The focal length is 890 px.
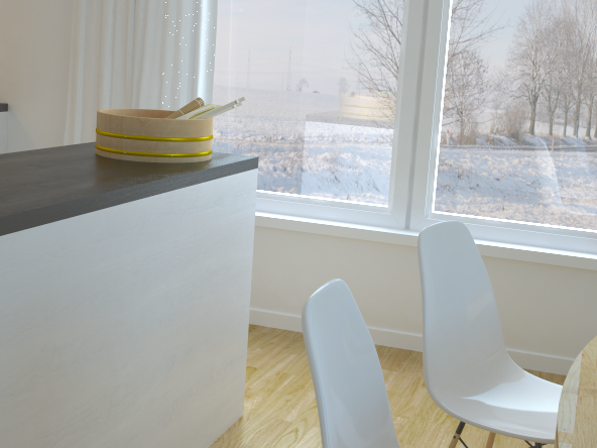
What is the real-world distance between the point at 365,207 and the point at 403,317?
0.54 metres

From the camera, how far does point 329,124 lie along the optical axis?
13.8 ft

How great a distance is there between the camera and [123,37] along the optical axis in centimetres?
430

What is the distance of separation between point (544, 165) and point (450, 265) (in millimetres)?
1669

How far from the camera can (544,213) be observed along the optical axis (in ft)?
12.9

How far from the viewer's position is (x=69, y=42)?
14.7 ft

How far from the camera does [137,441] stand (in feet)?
8.36

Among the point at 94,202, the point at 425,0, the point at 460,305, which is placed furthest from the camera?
the point at 425,0

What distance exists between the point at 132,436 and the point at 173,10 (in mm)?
2288

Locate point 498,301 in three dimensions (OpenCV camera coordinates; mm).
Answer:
(895, 345, 3963)

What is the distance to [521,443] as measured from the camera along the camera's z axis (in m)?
3.19

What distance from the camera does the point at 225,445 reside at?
10.0 ft

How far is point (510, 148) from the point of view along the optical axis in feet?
12.9

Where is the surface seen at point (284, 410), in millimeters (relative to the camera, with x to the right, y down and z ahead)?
(-48, 692, 3374)

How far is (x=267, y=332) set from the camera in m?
4.27

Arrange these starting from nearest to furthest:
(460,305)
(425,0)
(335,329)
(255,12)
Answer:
(335,329), (460,305), (425,0), (255,12)

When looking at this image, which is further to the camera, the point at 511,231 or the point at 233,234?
the point at 511,231

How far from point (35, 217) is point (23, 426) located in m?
0.46

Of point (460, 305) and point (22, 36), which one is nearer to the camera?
point (460, 305)

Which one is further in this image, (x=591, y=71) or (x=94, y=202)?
(x=591, y=71)

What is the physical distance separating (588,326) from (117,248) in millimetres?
2349

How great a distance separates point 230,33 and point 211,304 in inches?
71.4

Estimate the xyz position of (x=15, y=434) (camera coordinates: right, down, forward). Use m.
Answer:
(-0.61, 0.45, 2.00)
